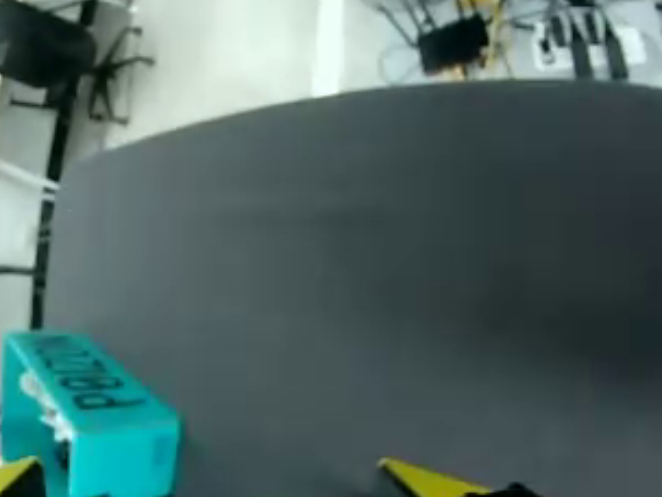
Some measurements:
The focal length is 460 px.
Which is further off, the spot at (x=101, y=373) or the teal shoebox @ (x=94, y=452)? Format: JSON
=> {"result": "spot at (x=101, y=373)"}
Which is further off, the spot at (x=207, y=369) or the spot at (x=593, y=395)? Format: JSON
=> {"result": "spot at (x=207, y=369)"}
Which is further off, the spot at (x=231, y=306) or the spot at (x=519, y=341)? Format: JSON
=> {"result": "spot at (x=231, y=306)"}
Which is further off, the spot at (x=493, y=59) or the spot at (x=99, y=16)? Format: JSON
=> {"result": "spot at (x=99, y=16)"}
